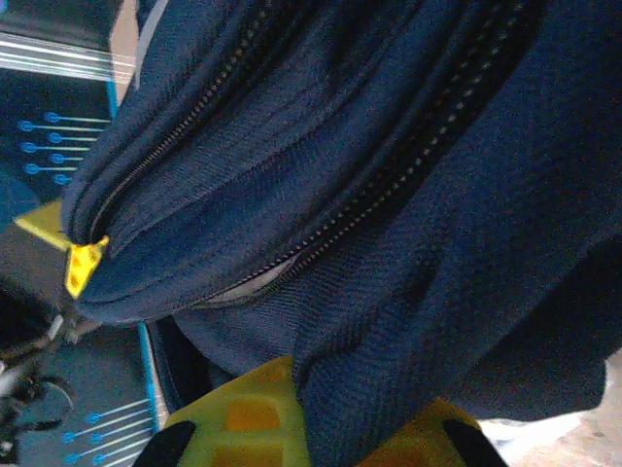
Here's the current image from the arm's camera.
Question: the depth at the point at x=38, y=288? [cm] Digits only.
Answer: 22.9

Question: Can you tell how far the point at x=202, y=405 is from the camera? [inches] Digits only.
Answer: 2.7

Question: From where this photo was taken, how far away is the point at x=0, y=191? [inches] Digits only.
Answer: 24.1

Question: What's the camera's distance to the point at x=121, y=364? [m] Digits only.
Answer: 0.702

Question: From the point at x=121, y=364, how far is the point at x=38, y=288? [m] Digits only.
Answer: 0.548

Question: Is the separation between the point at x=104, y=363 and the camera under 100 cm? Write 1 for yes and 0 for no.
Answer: 1

